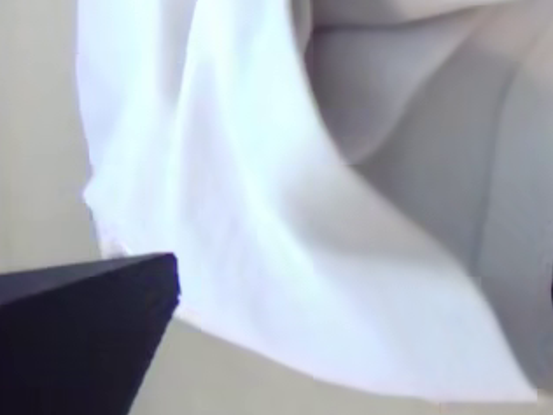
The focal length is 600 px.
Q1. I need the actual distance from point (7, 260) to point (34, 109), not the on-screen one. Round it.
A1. roughly 0.18 m

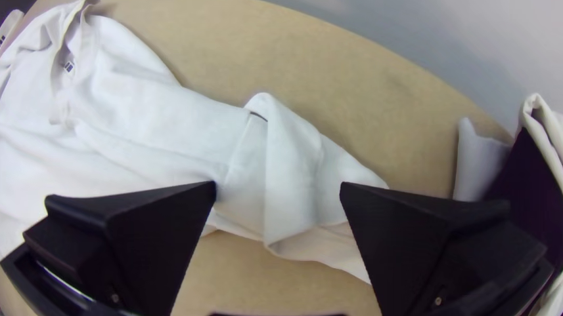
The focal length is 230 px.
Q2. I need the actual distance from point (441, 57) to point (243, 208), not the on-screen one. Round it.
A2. roughly 0.37 m

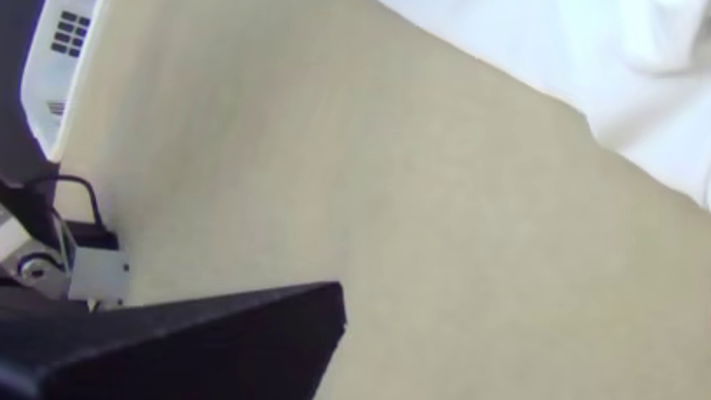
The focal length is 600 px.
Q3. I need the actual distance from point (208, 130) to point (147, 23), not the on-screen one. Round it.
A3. roughly 0.22 m

